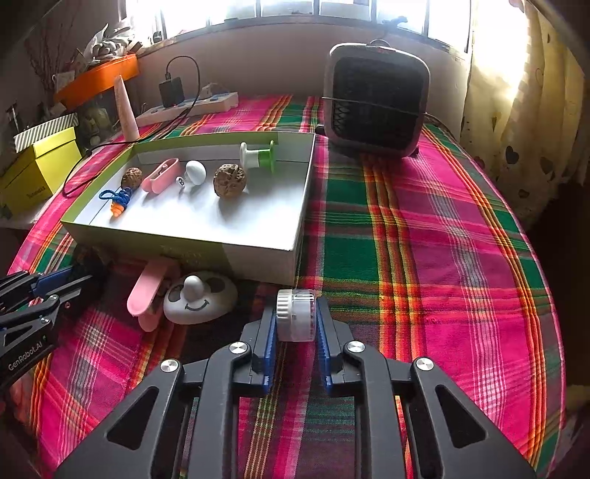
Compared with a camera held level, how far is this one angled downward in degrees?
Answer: 49
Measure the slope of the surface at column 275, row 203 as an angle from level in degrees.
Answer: 1
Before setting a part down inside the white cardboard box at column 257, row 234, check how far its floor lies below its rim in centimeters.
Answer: 3.5
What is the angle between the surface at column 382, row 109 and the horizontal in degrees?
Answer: 85
